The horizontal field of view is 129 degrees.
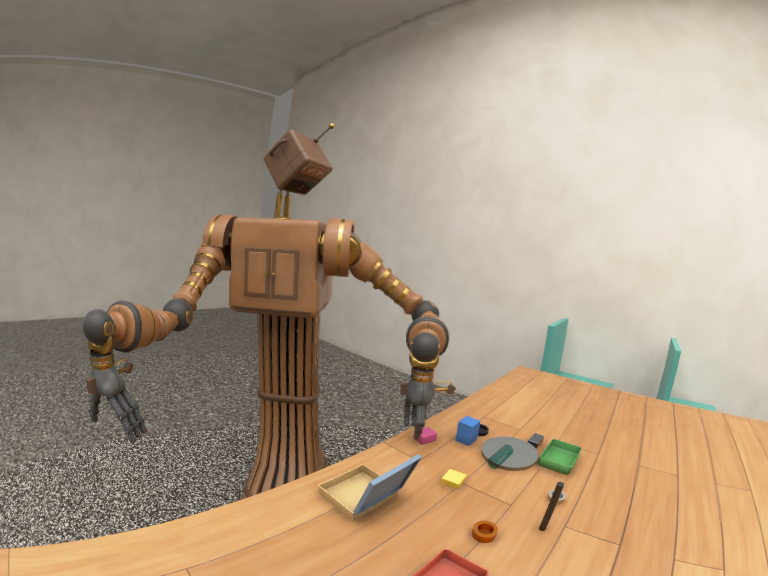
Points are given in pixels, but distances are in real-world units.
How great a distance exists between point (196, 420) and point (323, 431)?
95.4 cm

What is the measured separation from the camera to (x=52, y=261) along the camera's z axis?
11.645ft

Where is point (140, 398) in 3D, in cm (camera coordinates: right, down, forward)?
(-200.5, 91.0, 221.1)

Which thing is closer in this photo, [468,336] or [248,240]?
[248,240]

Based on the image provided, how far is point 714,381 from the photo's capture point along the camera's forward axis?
1.526 metres

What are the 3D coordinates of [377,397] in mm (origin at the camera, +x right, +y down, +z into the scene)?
(-57, 967, 2910)

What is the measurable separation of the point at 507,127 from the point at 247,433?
318.1 centimetres

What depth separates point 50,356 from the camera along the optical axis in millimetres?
2436

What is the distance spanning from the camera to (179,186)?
5.023m

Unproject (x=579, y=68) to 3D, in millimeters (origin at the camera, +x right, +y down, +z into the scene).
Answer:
(1611, -1808, 2080)

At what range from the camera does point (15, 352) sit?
7.283 ft

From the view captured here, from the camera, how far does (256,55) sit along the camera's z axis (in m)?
4.061

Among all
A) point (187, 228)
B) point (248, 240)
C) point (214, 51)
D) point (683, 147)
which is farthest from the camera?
point (187, 228)

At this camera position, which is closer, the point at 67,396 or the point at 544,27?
the point at 67,396

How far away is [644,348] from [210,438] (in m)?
3.093

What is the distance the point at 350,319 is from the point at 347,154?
207.3 cm

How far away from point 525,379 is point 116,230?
234.28 inches

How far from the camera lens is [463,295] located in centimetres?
303.2

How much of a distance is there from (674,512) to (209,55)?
6.273m

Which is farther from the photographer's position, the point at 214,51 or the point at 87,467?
the point at 214,51

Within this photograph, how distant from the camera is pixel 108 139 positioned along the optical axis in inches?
153.92

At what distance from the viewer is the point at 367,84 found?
149.12 inches

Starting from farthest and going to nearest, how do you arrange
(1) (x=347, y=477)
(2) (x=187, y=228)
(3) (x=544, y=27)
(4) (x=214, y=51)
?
(2) (x=187, y=228) → (4) (x=214, y=51) → (3) (x=544, y=27) → (1) (x=347, y=477)
